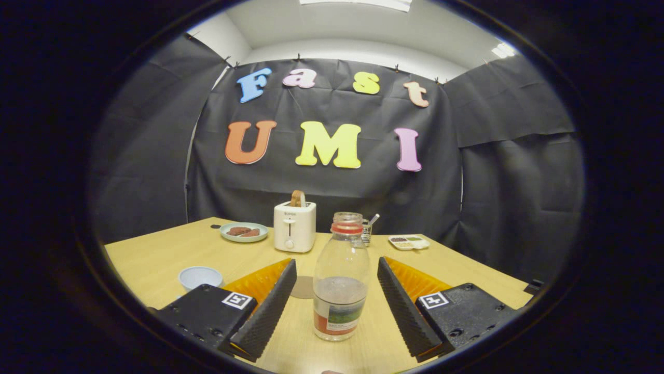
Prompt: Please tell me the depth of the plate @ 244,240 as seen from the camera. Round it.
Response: 0.50 m

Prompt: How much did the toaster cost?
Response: The photo can't tell me what the toaster cost.

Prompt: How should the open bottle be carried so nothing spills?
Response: Keep it upright and steady.

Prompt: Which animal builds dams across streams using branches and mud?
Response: The beaver.

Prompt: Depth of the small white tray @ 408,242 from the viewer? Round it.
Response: 0.60 m

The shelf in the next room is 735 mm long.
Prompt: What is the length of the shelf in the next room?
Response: 735 mm

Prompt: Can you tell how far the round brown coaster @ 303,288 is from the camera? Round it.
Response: 0.30 m

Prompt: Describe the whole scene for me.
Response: A gripper with two black and orange fingers reaches over a light wooden table, with a clear bottle between the fingers. A white toaster, a plate and a small bowl are also on the table. Behind it, colorful letters hang on a black curtain.

